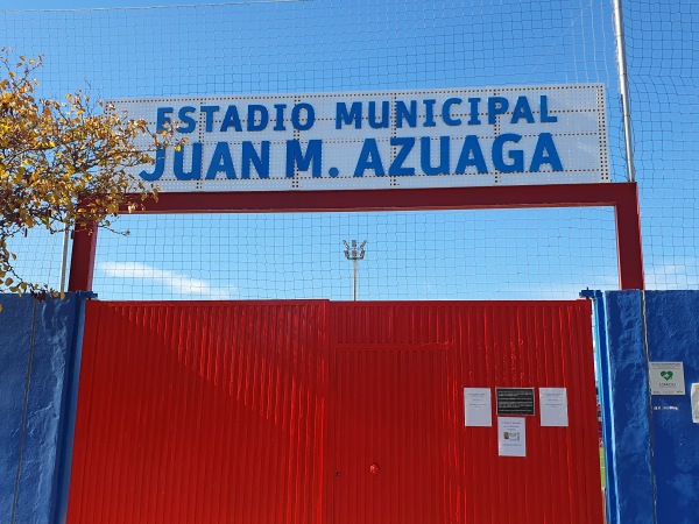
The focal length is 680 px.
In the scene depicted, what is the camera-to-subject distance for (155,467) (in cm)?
673

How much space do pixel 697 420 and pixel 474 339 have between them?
2105 millimetres

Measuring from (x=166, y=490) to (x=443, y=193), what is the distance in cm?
419

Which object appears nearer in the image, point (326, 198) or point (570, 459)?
point (570, 459)

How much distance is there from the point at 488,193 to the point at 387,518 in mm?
3489

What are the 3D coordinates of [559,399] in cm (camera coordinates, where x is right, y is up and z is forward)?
(200, -132, 644)

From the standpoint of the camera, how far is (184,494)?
6656mm

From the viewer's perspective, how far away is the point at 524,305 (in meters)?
6.68

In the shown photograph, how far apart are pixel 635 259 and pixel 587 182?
0.96 metres

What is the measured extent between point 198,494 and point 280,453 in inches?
35.7

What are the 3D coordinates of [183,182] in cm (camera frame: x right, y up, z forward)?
(-188, 90, 766)

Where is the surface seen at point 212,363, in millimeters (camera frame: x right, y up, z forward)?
(-1390, -1035, 6859)

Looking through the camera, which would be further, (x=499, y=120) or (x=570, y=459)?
(x=499, y=120)

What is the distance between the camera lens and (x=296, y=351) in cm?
679

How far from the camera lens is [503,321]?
6668 millimetres

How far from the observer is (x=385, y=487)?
6430 mm

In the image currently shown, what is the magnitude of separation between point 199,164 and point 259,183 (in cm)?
73

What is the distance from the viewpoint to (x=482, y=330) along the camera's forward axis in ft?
21.8

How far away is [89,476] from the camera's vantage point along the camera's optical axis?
22.3 ft

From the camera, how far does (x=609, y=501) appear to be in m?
6.20

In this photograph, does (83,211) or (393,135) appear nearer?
(83,211)
